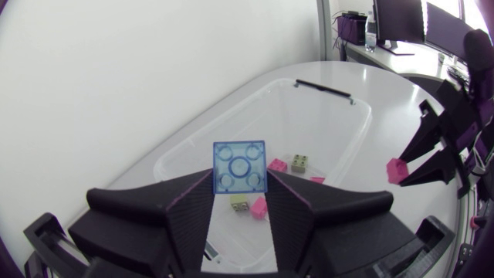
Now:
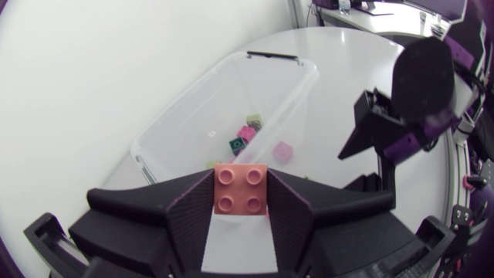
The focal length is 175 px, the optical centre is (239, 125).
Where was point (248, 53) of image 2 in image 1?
[296, 81]
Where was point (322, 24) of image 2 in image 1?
[345, 59]
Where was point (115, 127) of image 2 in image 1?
[125, 133]
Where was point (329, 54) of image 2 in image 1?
[358, 92]
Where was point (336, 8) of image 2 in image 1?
[362, 44]
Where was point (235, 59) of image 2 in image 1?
[281, 85]
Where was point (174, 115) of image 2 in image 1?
[210, 138]
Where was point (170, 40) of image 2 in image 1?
[200, 51]
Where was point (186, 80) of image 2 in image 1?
[209, 97]
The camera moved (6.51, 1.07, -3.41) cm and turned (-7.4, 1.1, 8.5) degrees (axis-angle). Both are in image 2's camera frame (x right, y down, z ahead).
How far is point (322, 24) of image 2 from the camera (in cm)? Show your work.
Match in image 1: (345, 59)
Lens distortion: too large to triangulate
Depth by eye ≈ 114.0 cm
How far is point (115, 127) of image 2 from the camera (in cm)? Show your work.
Match in image 1: (125, 133)
Lens distortion: too large to triangulate
Depth by eye ≈ 47.8 cm
